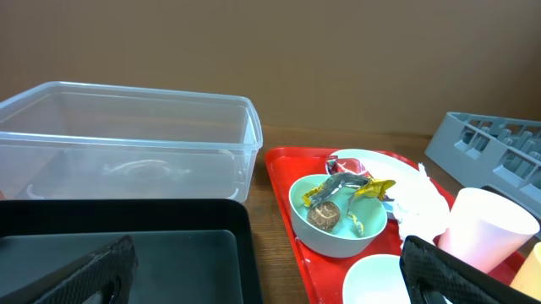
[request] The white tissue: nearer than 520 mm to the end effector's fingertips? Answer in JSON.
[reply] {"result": true}
